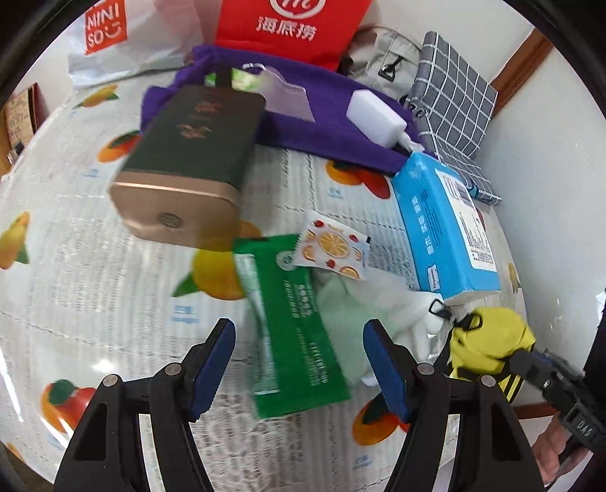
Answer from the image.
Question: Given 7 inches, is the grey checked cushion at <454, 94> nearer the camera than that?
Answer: No.

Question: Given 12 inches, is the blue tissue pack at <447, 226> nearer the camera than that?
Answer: Yes.

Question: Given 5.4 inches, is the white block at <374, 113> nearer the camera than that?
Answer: No.

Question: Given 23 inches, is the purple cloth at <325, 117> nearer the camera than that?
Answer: Yes.

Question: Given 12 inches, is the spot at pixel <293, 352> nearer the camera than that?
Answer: Yes.

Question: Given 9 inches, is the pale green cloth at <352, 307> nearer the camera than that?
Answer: Yes.

